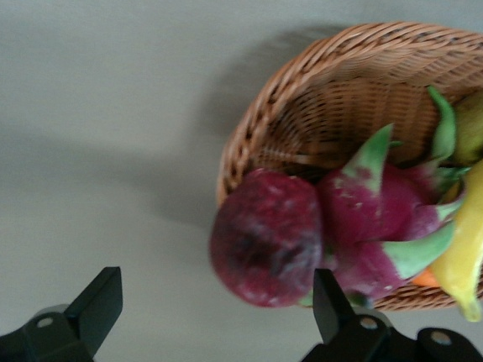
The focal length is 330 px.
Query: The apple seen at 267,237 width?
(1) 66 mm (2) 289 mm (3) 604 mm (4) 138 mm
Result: 1
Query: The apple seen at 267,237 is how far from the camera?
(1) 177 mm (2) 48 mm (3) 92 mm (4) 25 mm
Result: 1
